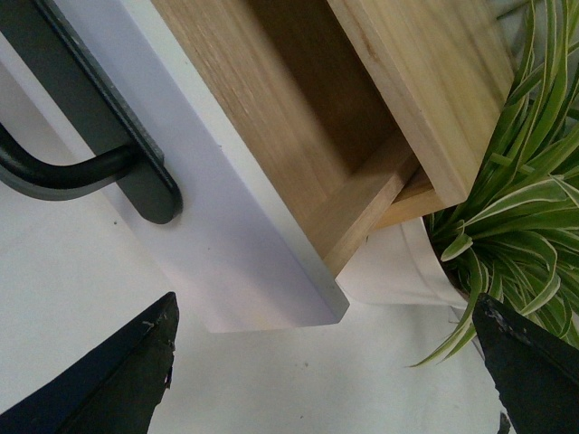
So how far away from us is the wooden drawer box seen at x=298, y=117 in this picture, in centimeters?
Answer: 22.4 cm
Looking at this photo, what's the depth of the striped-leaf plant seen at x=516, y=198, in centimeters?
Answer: 17.8 cm
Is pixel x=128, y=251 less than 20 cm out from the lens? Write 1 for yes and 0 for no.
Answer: 0
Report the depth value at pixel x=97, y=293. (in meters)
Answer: 0.241 m
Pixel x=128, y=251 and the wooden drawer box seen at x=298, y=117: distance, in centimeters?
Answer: 15.5 cm
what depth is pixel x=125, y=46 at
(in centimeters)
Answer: 9.3 cm
